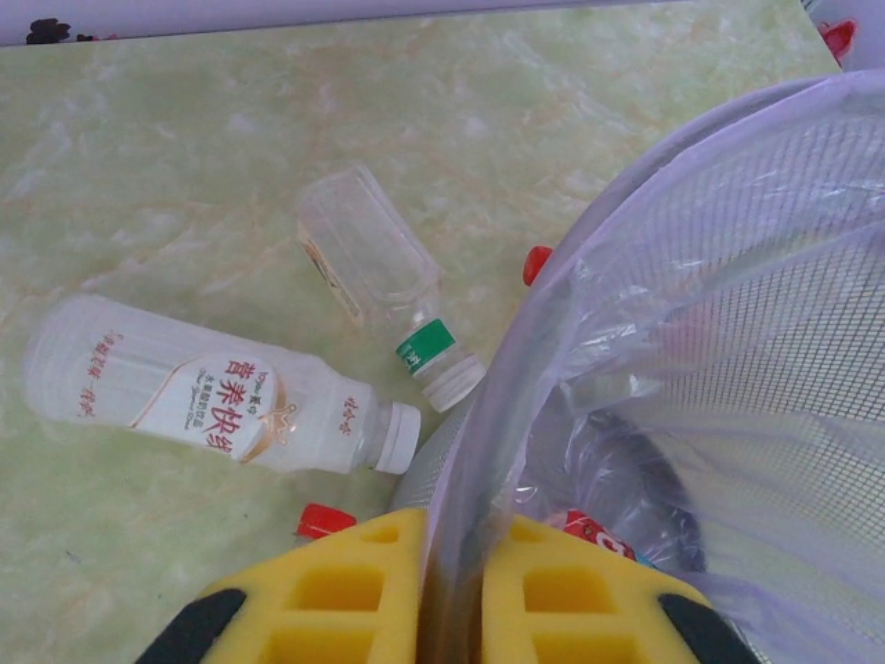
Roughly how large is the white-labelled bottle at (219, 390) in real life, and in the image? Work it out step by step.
Actual span ≈ 20.2 cm
Endpoints: (29, 347), (417, 436)
Span in pixels = sqrt((417 - 29)^2 + (436 - 347)^2) = 398 px
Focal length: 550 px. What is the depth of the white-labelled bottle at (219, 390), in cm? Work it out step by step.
Distance from the camera = focal length * actual span / span in pixels = 550 * 20.2 / 398 = 27.9 cm
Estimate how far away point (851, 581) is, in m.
0.23
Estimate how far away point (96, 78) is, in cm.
37.9
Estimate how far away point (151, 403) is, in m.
0.27
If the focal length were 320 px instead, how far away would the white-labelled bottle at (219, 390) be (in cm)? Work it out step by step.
Distance from the camera = focal length * actual span / span in pixels = 320 * 20.2 / 398 = 16.2 cm
